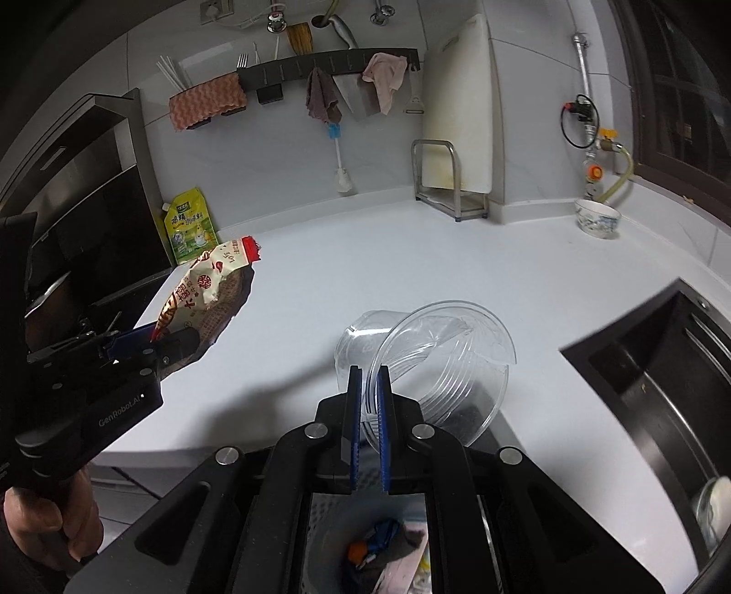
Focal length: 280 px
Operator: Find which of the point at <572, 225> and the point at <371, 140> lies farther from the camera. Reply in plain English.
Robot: For the point at <572, 225> versus the point at <371, 140>, the deeper object is the point at <371, 140>.
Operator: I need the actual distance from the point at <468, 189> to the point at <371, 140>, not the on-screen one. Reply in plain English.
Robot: The point at <468, 189> and the point at <371, 140> are 30 centimeters apart.
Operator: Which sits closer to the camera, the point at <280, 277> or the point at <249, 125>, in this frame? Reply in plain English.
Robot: From the camera's viewpoint, the closer of the point at <280, 277> and the point at <249, 125> is the point at <280, 277>.
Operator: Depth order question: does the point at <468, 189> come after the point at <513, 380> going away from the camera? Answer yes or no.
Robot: yes
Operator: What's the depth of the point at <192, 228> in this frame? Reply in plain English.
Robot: The point at <192, 228> is at a depth of 60 centimeters.
